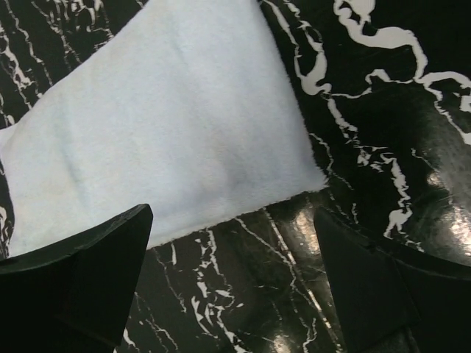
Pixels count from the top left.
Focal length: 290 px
Report fingertip-to-towel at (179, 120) range. [centimetres] Number only. 10.6
